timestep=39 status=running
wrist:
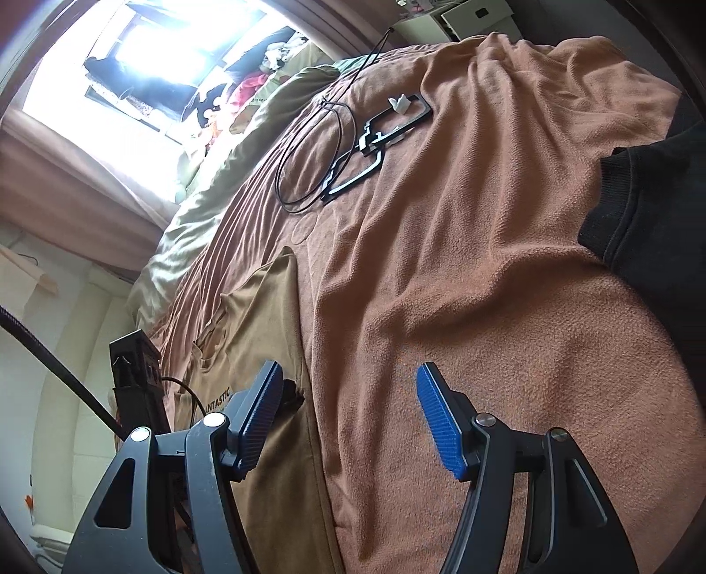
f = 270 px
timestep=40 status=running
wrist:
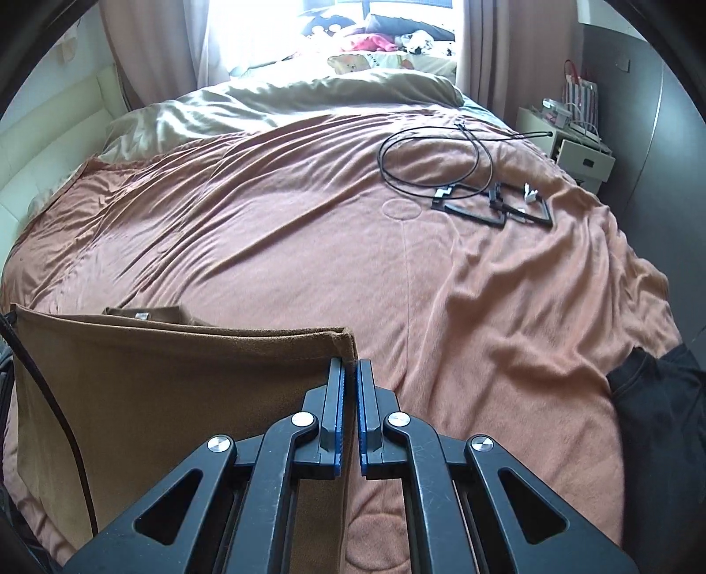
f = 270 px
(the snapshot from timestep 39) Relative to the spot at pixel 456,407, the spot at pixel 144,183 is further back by 37.3in.
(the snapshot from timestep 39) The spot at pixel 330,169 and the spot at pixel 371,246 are 8.0in apart.
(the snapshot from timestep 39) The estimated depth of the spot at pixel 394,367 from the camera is 6.6in.
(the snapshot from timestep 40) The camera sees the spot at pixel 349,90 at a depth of 24.1in.
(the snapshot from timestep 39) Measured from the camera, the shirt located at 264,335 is 12.1in away.
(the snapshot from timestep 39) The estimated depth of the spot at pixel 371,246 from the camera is 8.5in.
